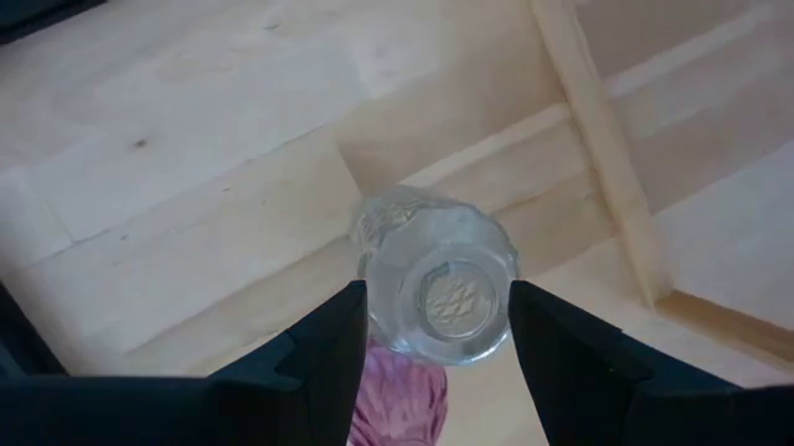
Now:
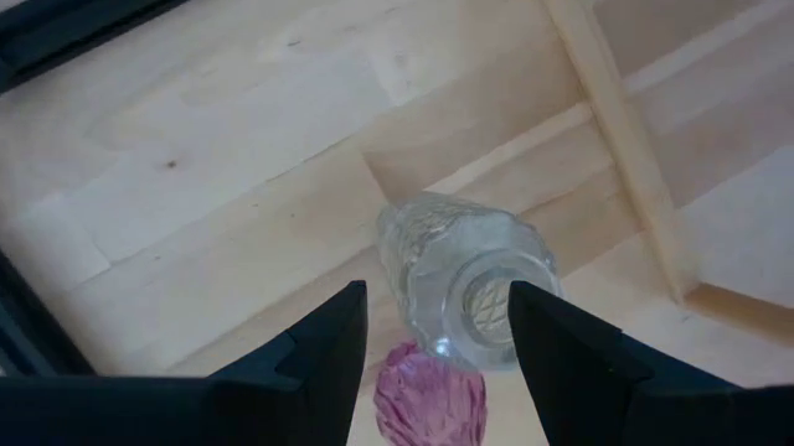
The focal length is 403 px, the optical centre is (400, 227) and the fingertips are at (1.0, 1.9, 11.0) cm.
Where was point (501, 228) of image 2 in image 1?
[464, 222]
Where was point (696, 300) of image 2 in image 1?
[667, 307]
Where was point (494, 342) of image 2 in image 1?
[450, 336]
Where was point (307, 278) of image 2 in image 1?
[276, 265]
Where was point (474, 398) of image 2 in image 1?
[434, 393]
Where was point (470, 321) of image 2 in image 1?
[425, 314]
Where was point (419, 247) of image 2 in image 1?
[379, 237]
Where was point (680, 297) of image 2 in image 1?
[651, 303]
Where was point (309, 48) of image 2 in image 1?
[288, 34]
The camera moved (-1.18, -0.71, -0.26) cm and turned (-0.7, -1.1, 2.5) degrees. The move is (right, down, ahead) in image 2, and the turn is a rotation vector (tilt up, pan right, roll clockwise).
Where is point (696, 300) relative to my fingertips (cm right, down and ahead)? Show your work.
Same point in image 1: (667, 307)
Lens distortion: small, but there's too little parallax to triangulate reliably
Depth ≈ 26.3 cm
Right of the camera ≈ 19.6 cm
Down from the camera ≈ 4.9 cm
Offset = (right, down, depth) − fingertips = (19.6, 4.9, 26.3) − (1.0, 1.9, 11.0) = (18.6, 3.0, 15.3) cm
Would closing now pinch that exact spot? no
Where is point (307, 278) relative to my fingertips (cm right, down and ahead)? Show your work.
Same point in image 1: (276, 265)
Lens distortion: small
Without the rotation = (276, 265) rotated by (0.7, 1.1, -2.5) degrees = (286, 265)
Disparity in x = 286 − 307 = -21 px
Pixels from centre = 286 − 400 = -114 px
Depth = (focal length × move right − pixels from centre × move ahead) / disparity = (403 × (-1.18) − (-114) × (-0.26)) / (-21) = (-475.54 − 29.64) / (-21) = -505.18 / (-21) = 24.1 cm
Right of the camera = (x − centre x) × depth / focal length = (307 − 400) × 24.1 / 403 = -5.6 cm
Down from the camera = (y − centre y) × depth / focal length = (278 − 227) × 24.1 / 403 = 3.0 cm
Offset = (right, down, depth) − fingertips = (-5.6, 3.0, 24.1) − (1.0, 1.9, 11.0) = (-6.6, 1.1, 13.1) cm
Would closing now pinch that exact spot? no
